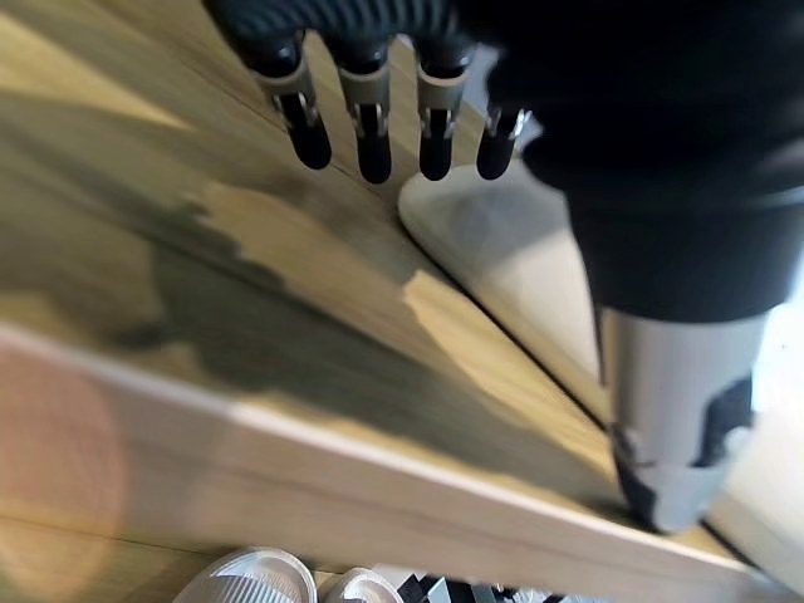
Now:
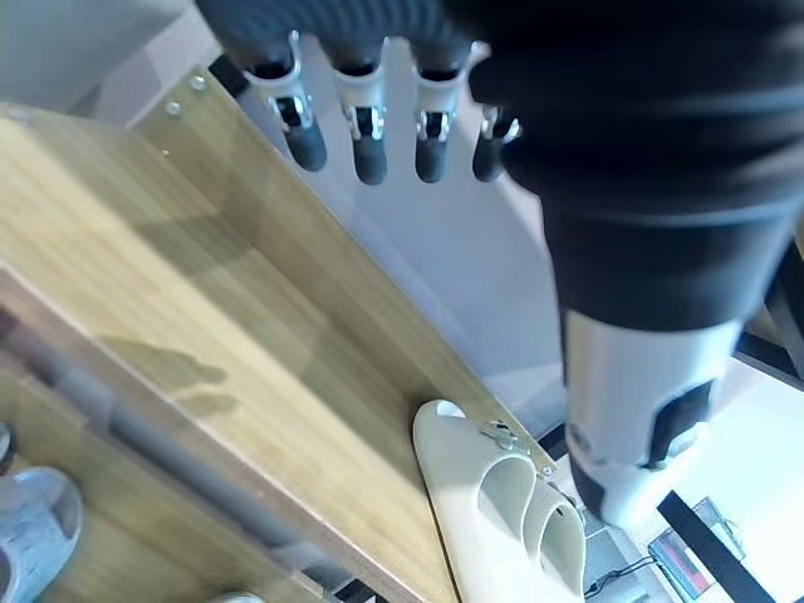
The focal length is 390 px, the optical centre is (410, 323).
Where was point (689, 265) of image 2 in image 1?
on the gripper
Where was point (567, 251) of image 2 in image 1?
on the gripper
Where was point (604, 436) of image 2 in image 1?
on the gripper
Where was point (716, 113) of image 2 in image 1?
on the gripper
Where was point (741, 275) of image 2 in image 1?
on the gripper
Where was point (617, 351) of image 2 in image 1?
on the gripper
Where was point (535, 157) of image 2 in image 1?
on the gripper
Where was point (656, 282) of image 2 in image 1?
on the gripper
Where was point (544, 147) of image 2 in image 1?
on the gripper
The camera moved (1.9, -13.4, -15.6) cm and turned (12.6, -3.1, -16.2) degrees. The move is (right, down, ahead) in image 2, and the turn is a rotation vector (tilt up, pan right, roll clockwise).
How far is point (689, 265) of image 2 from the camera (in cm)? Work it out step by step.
In image 1: it moves with the camera, so can't triangulate
Estimated depth ~ 6.4 cm
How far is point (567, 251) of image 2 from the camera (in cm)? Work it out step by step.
In image 1: it moves with the camera, so can't triangulate
Estimated depth ~ 7.4 cm
